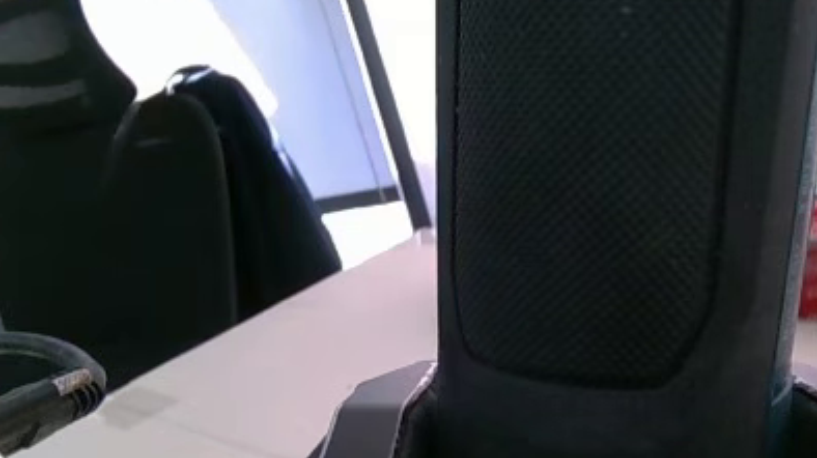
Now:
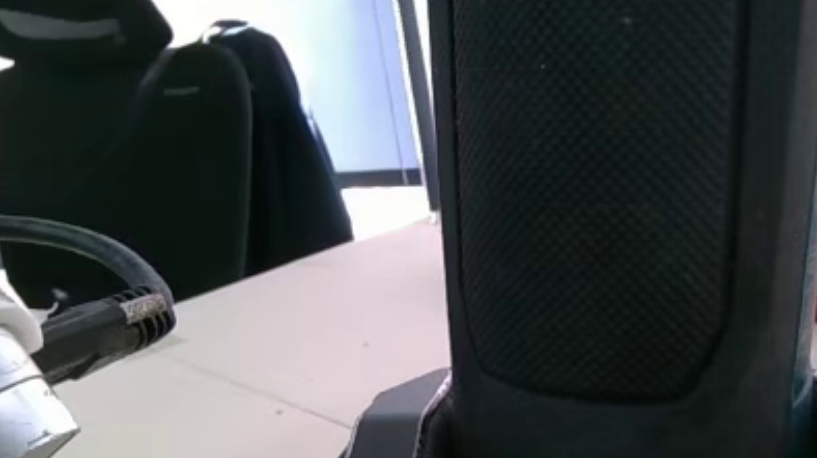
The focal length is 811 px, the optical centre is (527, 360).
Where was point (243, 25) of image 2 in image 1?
[205, 70]
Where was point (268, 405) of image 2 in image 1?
out of view
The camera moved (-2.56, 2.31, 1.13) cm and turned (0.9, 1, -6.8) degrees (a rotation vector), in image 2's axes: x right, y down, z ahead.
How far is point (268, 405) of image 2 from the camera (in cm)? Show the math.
Match in image 1: out of view, so can't triangulate
Depth ≈ 48.0 cm
